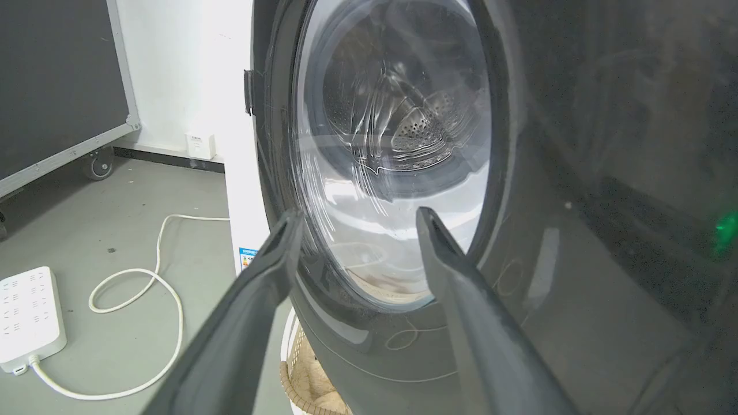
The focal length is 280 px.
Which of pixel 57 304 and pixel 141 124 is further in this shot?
pixel 141 124

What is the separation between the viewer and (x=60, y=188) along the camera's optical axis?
0.90m

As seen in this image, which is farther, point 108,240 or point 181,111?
point 181,111

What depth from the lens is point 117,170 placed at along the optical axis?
1.04 m

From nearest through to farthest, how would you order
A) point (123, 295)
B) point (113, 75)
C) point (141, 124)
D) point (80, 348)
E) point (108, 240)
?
1. point (80, 348)
2. point (123, 295)
3. point (108, 240)
4. point (113, 75)
5. point (141, 124)

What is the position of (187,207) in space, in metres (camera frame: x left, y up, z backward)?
(0.582, -0.019, -0.907)

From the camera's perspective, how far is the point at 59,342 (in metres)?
0.49

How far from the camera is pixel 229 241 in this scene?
0.79 metres

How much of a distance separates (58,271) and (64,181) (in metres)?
0.50

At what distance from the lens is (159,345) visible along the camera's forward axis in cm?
53.1

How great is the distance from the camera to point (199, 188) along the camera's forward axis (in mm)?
1002

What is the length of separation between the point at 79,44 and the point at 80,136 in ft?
0.87

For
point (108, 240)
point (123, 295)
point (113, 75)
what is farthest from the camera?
point (113, 75)

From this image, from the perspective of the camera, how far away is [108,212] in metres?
0.83

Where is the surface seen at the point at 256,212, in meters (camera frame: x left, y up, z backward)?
(0.211, -0.022, -0.537)

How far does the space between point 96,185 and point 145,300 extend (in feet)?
2.04

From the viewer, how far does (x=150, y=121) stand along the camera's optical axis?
1.03 metres

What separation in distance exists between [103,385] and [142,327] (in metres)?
0.12

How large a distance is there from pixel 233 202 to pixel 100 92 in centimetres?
75.9

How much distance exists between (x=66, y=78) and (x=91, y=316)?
0.67 m

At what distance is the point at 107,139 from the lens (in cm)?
91.3

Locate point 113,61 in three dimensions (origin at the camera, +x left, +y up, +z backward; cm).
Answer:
(82.3, 45.5, -87.4)

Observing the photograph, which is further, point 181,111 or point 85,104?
point 181,111
